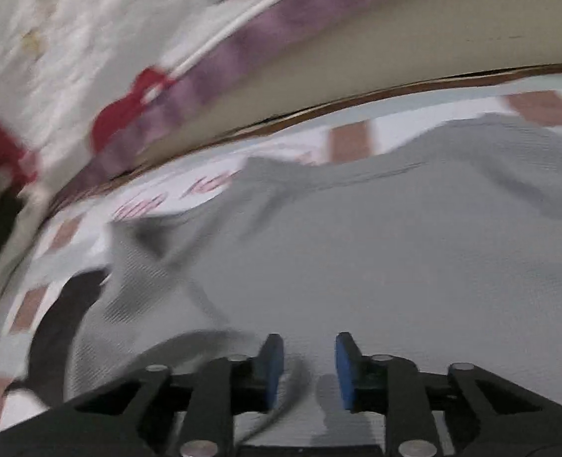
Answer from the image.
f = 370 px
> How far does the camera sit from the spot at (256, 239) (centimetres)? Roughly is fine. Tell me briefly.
The distance from the camera to the spot at (256, 239) is 28 centimetres.
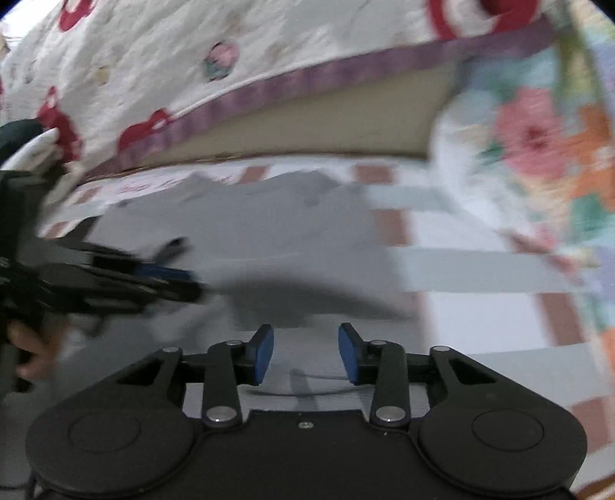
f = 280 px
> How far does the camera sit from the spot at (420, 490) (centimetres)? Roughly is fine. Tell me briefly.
The distance from the camera to the spot at (420, 490) is 3 centimetres.
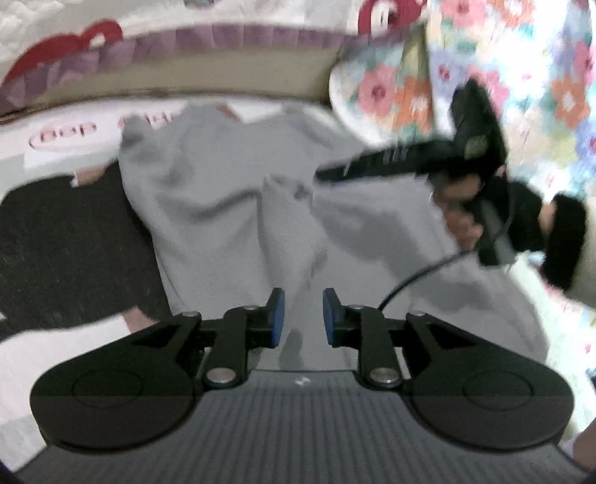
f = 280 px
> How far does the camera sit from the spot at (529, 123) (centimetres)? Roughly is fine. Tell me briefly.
The distance from the camera to the spot at (529, 123) is 50 centimetres.
